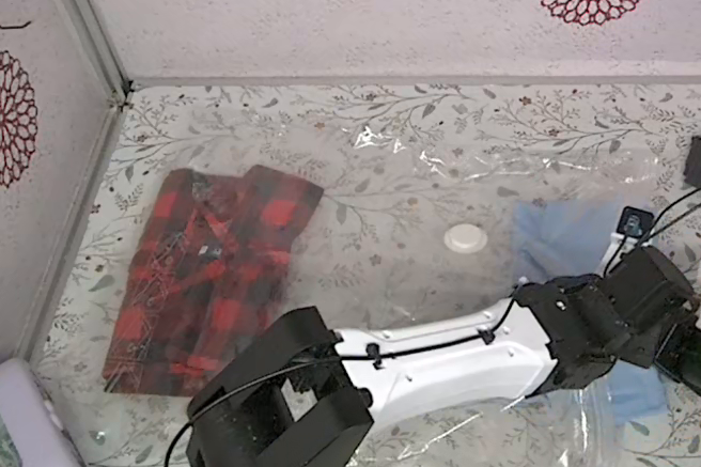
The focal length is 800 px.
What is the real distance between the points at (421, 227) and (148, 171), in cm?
40.5
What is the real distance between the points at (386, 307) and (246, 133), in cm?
36.2
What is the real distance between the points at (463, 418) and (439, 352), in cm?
37.1
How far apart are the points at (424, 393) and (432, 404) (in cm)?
2.4
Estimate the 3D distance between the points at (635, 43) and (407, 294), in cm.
53.9
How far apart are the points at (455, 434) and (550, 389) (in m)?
0.283
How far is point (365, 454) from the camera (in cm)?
87.2
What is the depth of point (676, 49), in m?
1.249
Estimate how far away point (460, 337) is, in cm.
56.7
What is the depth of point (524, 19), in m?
1.202
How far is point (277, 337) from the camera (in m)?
0.507
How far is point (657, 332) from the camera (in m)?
0.767
